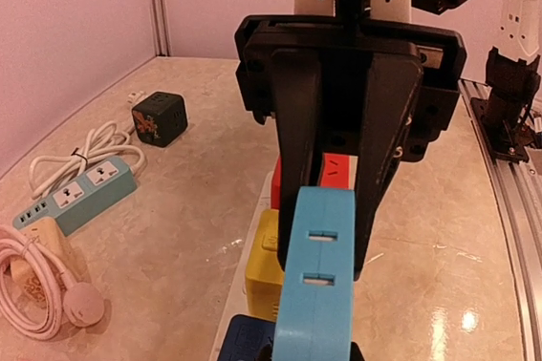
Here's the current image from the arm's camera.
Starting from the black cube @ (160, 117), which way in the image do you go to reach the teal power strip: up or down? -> Down
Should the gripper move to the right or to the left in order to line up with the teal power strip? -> Left
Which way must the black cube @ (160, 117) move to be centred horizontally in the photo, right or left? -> Right
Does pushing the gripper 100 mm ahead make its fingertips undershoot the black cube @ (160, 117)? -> Yes
